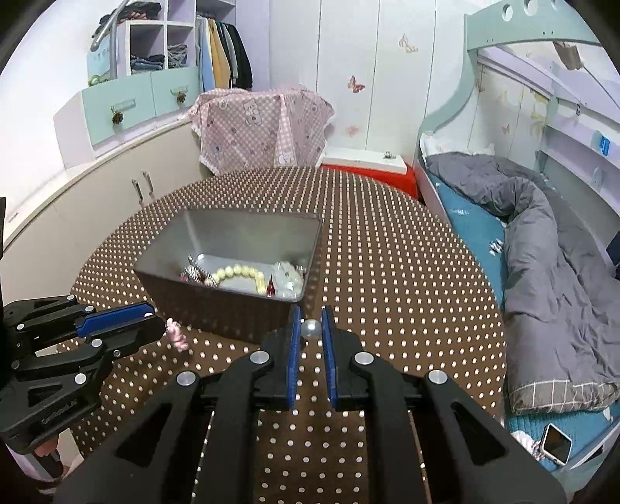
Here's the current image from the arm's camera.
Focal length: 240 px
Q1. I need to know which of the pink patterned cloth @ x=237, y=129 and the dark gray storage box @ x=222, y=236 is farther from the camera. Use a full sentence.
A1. Ranking the pink patterned cloth @ x=237, y=129 and the dark gray storage box @ x=222, y=236 by depth, the farther comes out as the pink patterned cloth.

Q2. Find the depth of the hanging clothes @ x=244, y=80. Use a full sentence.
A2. From the lens, the hanging clothes @ x=244, y=80 are about 122.8 cm away.

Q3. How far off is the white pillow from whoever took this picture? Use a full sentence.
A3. Along the camera's viewing axis, the white pillow is 133.3 cm out.

